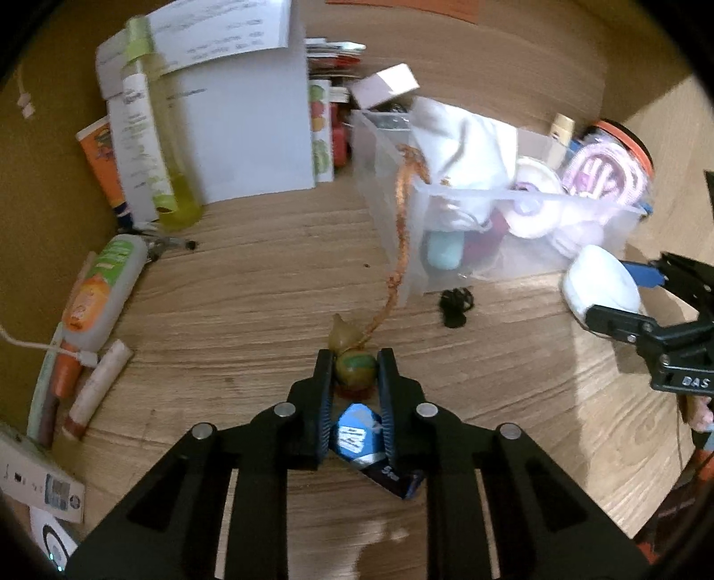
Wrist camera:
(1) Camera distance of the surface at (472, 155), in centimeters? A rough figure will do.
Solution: 14 centimeters
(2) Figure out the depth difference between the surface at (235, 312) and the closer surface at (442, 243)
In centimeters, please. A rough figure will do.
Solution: 3 centimeters
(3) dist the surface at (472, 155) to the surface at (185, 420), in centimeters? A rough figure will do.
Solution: 22 centimeters
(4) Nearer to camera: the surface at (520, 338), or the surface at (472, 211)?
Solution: the surface at (472, 211)
